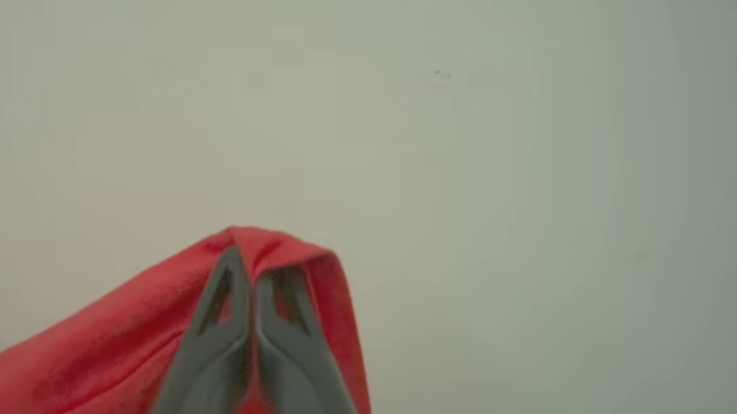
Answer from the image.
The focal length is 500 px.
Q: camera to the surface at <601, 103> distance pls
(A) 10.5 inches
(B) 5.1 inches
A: A
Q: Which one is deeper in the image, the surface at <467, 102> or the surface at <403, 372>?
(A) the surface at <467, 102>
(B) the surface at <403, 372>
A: B
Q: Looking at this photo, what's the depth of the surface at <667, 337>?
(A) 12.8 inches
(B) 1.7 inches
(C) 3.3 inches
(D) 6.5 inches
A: A
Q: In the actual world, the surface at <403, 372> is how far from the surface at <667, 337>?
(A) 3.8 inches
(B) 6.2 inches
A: B
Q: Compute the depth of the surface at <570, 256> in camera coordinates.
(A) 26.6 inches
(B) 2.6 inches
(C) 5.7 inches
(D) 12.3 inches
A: D
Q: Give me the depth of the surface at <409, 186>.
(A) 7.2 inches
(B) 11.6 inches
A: B
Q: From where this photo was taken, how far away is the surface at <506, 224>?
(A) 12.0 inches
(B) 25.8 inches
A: A
